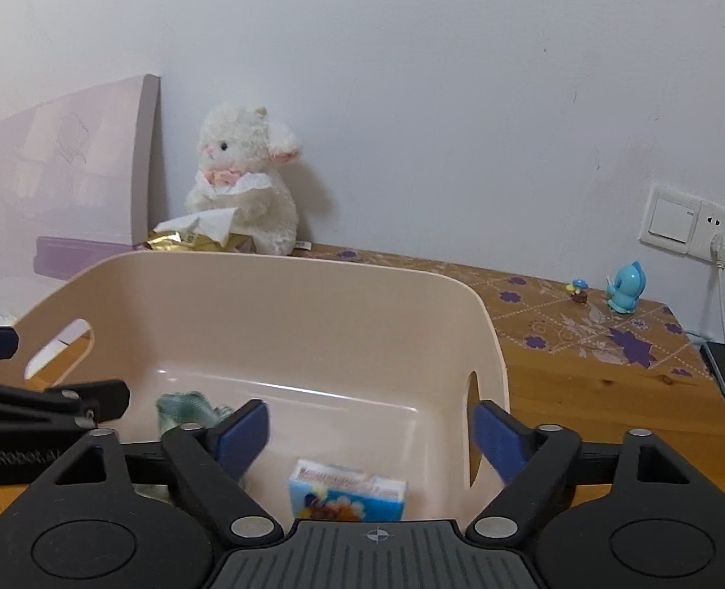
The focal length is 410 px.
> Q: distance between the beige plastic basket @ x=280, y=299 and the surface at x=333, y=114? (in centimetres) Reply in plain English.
Straight-line distance, the beige plastic basket @ x=280, y=299 to the surface at x=333, y=114: 34.9 centimeters.
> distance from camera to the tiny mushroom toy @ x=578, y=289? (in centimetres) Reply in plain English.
From the viewpoint of this photo, the tiny mushroom toy @ x=578, y=289 is 49.4 centimeters away.
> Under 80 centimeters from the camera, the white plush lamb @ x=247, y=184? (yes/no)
yes
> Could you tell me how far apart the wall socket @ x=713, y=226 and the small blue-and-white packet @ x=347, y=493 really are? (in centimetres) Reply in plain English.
The distance of the wall socket @ x=713, y=226 from the small blue-and-white packet @ x=347, y=493 is about 60.4 centimeters.
